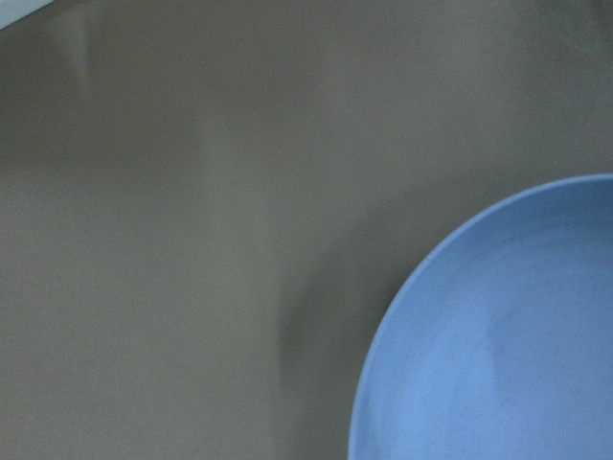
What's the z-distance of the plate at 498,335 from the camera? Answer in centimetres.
19.4 cm.

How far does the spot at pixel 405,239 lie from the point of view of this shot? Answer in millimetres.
205 mm.

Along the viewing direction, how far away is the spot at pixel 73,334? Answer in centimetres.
19.6 cm.

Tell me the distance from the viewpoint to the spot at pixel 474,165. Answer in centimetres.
21.1 cm.

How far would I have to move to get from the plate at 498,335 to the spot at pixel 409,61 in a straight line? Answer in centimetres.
13.5 cm.

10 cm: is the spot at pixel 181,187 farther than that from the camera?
Yes.

